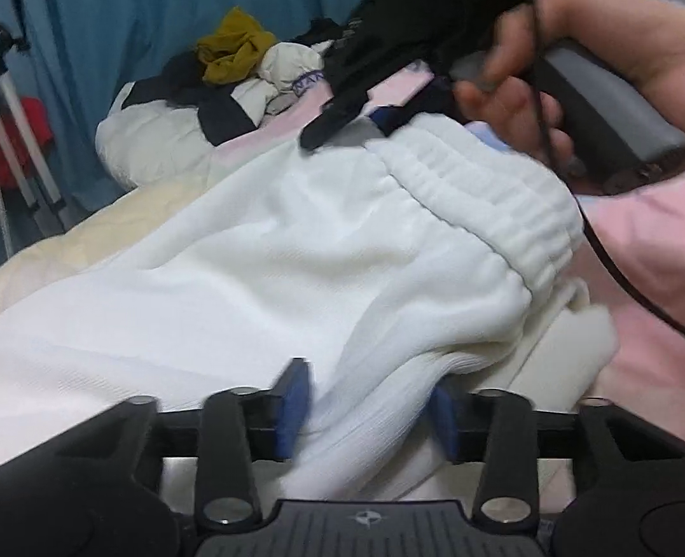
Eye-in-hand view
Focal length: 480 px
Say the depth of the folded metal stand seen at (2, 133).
Maybe 1051 millimetres.
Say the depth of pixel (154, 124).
Maybe 1085 millimetres.
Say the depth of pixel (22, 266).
Maybe 441 millimetres.
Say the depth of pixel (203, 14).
Maybe 1382 millimetres.
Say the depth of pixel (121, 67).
Maybe 1320 millimetres.
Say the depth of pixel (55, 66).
Maybe 1203 millimetres.
